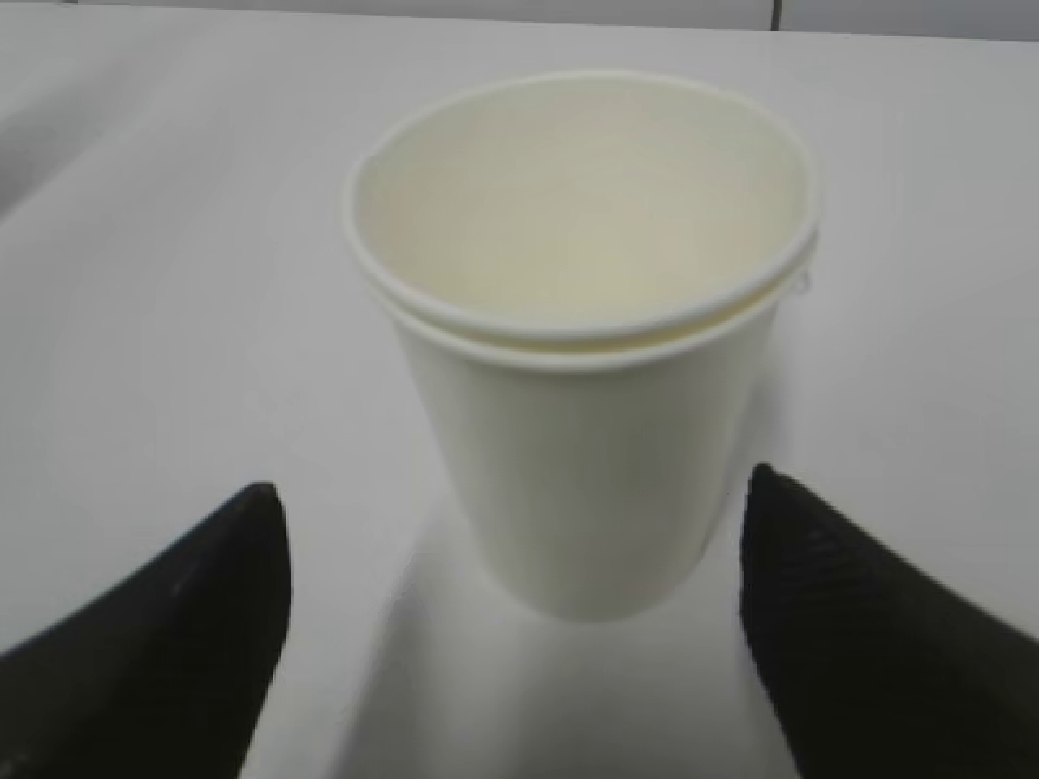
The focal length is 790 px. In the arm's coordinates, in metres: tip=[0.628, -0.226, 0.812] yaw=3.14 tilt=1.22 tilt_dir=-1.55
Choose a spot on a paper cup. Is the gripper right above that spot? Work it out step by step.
Paper cup: at (583, 348)
Where the gripper would land: (515, 527)
Error right in the picture: about 0.010 m
Error up in the picture: about 0.005 m
Picture right, in the arm's axes = (cos(yaw), sin(yaw)) = (cos(3.14), sin(3.14)) = (-1.000, 0.002)
Picture up, in the arm's axes = (-sin(yaw), cos(yaw)) = (-0.002, -1.000)
Move = error right * picture right + error up * picture up = 0.010 * (-1.000, 0.002) + 0.005 * (-0.002, -1.000) = (-0.010, -0.005) m
Target = tip + move = (0.628, -0.226) + (-0.010, -0.005) = (0.618, -0.231) m
Length of the move = sqrt((-0.010)^2 + (-0.005)^2) = 0.011 m
Lined up (within 0.02 m)? 0.011 < 0.02, so yes
